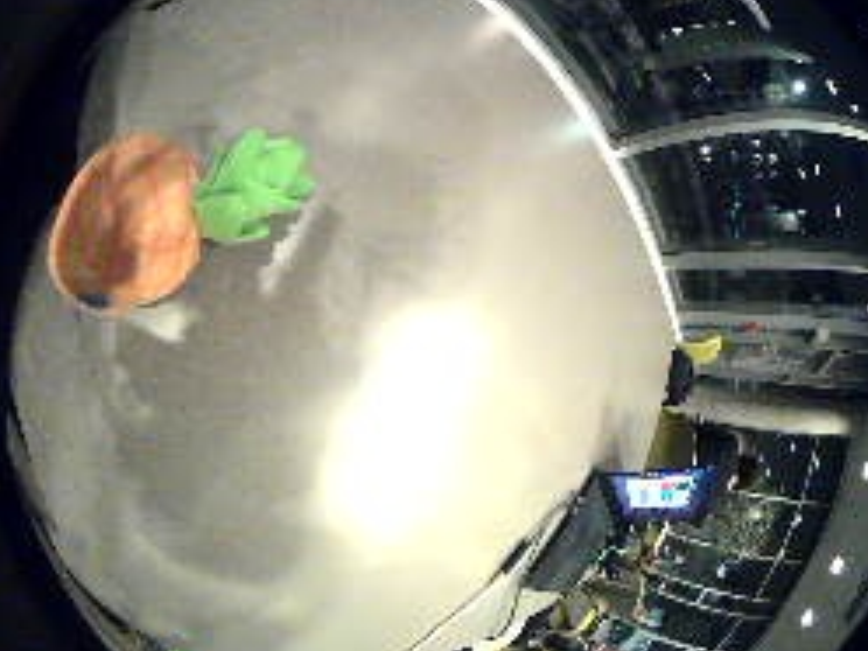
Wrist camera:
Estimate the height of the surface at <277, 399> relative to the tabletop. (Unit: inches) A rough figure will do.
Approximately 0 inches.
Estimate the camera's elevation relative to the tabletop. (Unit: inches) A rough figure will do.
Approximately 7 inches.
